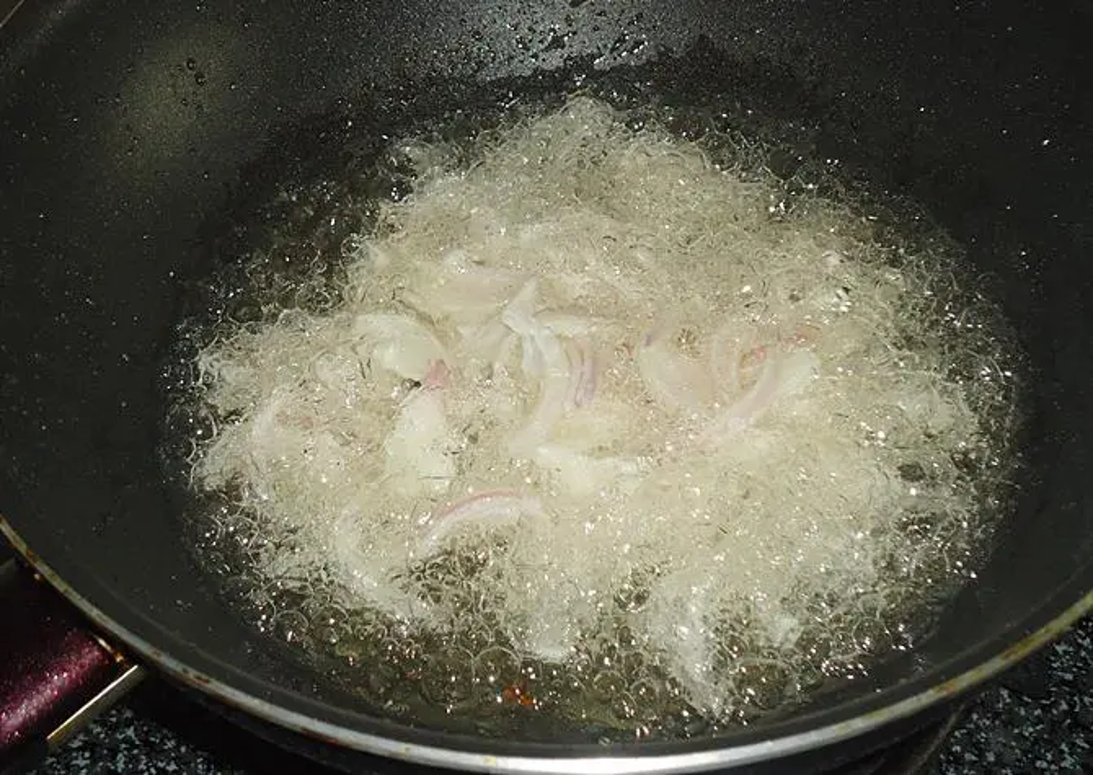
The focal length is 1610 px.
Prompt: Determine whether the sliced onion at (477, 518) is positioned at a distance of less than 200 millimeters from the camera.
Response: no

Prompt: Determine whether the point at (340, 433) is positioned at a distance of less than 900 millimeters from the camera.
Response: yes

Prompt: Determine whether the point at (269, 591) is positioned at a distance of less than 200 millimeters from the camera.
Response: no

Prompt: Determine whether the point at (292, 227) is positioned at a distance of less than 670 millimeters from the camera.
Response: yes

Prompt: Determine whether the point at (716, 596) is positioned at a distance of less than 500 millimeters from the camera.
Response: yes

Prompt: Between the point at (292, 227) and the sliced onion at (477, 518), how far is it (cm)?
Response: roughly 10.6 centimeters

